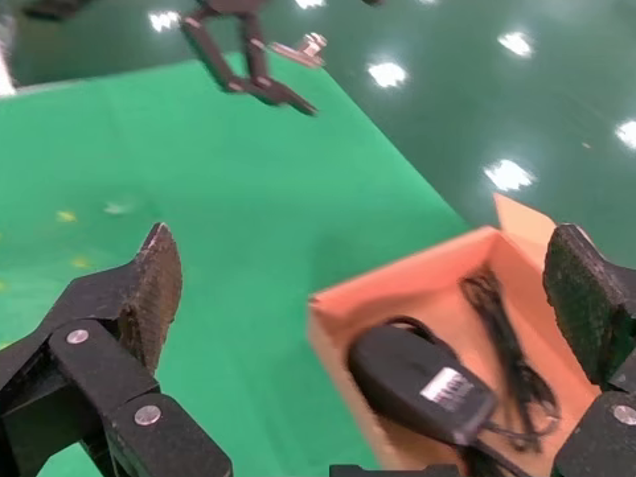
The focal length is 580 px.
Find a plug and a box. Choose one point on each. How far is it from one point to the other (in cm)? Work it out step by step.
Plug: at (422, 389), depth ~ 36.4 cm
Box: at (410, 287), depth ~ 46.2 cm
Gap in the image plane ~ 5.1 cm
Depth gap = 46.2 - 36.4 = 9.8 cm
Total distance = sqrt(gap in the image plane**2 + depth gap**2) = sqrt(5.1**2 + 9.8**2) = 11.0 cm
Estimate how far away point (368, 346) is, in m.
0.39
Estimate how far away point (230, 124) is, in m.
0.64
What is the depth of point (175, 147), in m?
0.60
